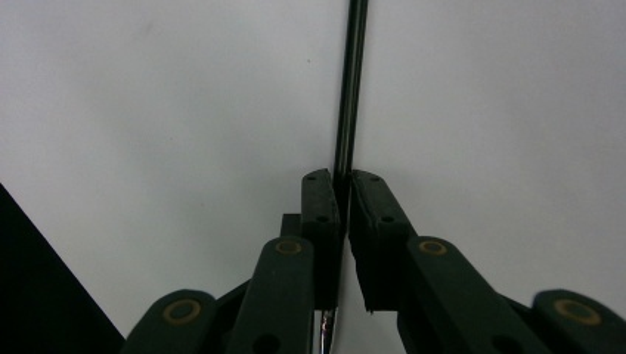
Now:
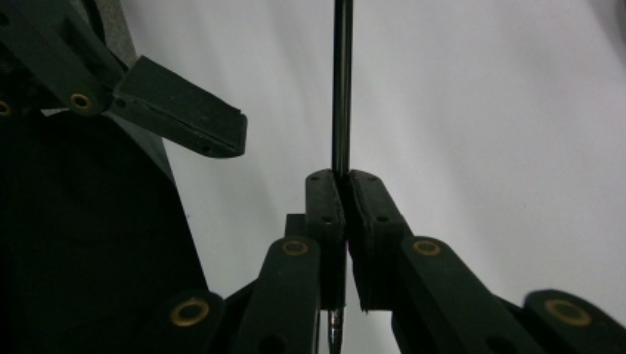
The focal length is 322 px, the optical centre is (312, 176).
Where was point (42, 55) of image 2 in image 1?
moved
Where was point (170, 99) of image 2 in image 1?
moved
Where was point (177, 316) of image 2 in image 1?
on the gripper
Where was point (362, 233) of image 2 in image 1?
on the gripper
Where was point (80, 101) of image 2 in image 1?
moved
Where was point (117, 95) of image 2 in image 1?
moved
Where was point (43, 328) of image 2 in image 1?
out of view
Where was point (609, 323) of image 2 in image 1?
on the gripper
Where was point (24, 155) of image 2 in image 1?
out of view
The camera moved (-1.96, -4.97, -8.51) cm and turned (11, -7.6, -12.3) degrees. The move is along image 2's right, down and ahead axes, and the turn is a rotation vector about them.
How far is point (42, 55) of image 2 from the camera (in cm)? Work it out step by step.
In image 1: it moved, so can't triangulate
Estimated depth: about 8.7 cm
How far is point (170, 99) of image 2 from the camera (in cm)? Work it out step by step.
In image 1: it moved, so can't triangulate
Estimated depth: about 11.0 cm
